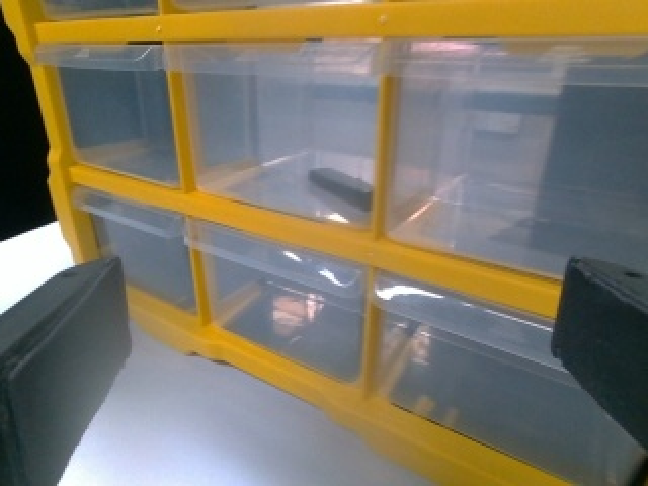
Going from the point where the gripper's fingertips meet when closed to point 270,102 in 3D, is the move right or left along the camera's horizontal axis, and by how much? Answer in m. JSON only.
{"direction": "left", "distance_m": 0.028}

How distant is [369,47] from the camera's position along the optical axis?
0.550ft

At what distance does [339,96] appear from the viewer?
0.616 feet

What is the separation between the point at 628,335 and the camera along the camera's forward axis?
78 mm

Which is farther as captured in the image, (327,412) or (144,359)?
(144,359)

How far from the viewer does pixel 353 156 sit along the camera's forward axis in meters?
0.194

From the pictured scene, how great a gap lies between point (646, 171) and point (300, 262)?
14.0 cm

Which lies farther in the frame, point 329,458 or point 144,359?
point 144,359

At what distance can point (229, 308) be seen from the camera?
0.281 metres

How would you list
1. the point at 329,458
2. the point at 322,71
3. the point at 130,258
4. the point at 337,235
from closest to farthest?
the point at 322,71 → the point at 337,235 → the point at 329,458 → the point at 130,258

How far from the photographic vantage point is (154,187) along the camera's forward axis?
268 mm

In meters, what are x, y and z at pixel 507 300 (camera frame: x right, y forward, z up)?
(0.070, 0.173, -0.022)

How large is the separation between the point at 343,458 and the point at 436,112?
178mm

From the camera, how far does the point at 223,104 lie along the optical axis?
22.2 cm

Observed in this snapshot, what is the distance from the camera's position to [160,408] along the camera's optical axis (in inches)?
10.27

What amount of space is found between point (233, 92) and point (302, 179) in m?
0.056

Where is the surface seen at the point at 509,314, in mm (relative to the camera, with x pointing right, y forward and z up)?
(72, 176, -28)

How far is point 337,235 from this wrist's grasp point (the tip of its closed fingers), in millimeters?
93

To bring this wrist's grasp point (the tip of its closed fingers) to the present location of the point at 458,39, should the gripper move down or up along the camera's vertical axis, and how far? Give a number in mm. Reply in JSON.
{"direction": "up", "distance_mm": 75}

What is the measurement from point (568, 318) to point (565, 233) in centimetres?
7.9

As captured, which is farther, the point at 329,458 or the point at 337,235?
the point at 329,458

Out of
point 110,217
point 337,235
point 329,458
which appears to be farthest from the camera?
point 110,217

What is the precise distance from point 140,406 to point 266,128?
0.183m

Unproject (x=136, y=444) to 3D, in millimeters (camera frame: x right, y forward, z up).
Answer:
(-104, 238, -112)

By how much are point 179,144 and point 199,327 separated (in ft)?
0.405

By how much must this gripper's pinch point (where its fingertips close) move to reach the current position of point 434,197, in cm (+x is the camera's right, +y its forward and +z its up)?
(4.2, 7.0, 2.5)

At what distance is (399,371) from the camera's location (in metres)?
0.225
